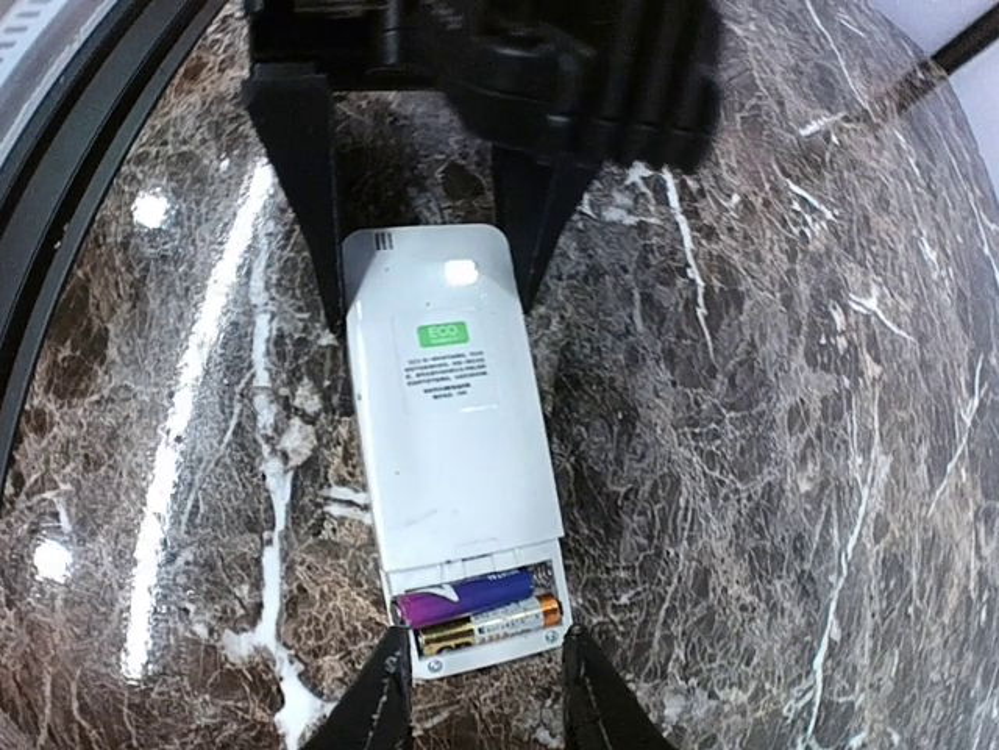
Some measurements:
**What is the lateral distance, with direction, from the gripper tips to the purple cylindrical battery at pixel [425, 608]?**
1.7 centimeters to the left

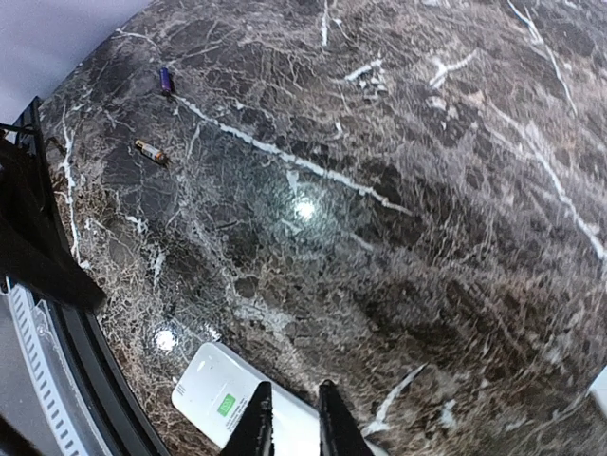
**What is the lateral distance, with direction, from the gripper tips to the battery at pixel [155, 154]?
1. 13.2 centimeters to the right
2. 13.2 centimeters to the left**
2. 13.2 centimeters to the left

